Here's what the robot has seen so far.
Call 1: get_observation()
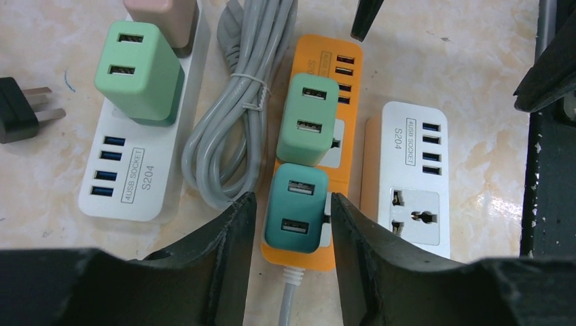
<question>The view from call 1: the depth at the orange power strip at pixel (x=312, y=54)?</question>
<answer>20.4 cm.</answer>
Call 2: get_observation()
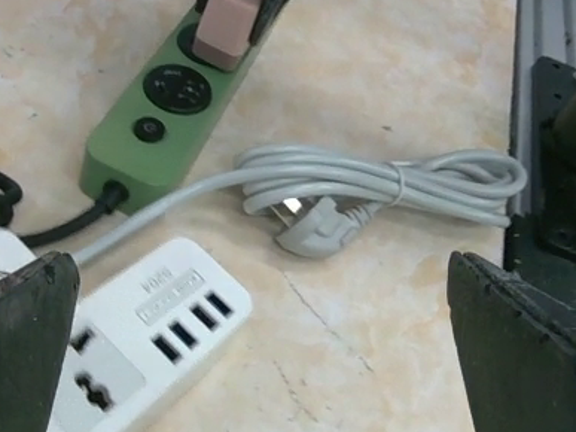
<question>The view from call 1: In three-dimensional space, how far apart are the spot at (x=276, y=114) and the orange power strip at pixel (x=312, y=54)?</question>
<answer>5.1 cm.</answer>
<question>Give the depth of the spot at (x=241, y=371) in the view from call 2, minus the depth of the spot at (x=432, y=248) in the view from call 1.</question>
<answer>10.8 cm.</answer>
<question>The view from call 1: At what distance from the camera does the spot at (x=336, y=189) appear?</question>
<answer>18.4 cm.</answer>
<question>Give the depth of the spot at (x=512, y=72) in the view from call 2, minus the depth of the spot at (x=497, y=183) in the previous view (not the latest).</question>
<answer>27.3 cm.</answer>
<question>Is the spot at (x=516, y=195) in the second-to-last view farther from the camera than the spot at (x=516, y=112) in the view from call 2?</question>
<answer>Nope.</answer>
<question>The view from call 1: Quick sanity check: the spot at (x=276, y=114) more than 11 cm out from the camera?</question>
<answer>Yep.</answer>
